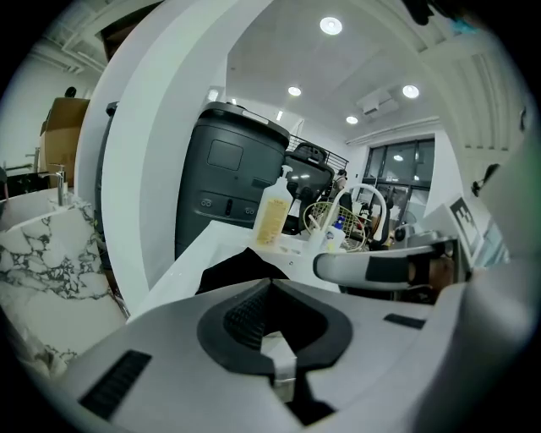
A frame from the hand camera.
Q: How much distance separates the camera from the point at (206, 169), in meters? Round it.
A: 0.56 m
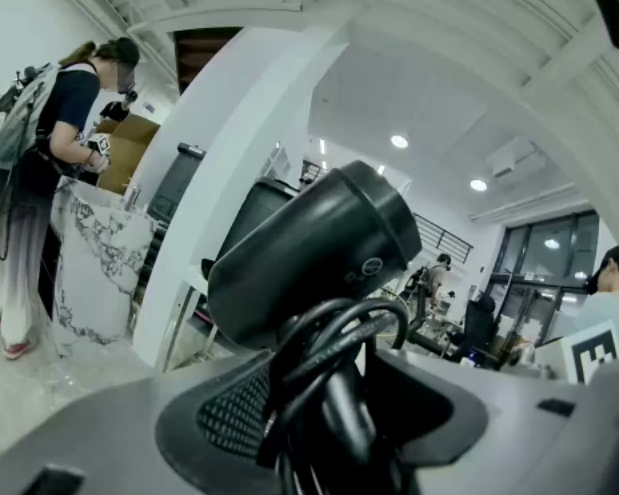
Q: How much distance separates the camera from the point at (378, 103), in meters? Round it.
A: 5.19 m
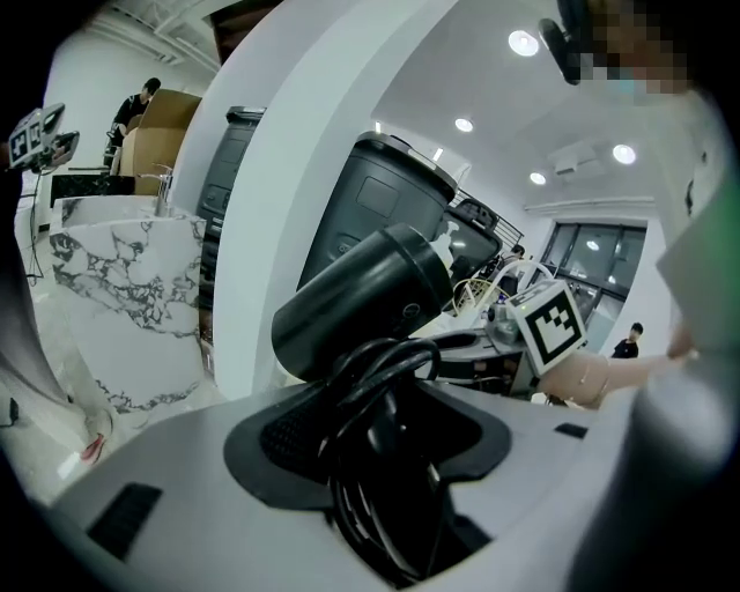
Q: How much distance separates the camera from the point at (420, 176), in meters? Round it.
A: 0.64 m
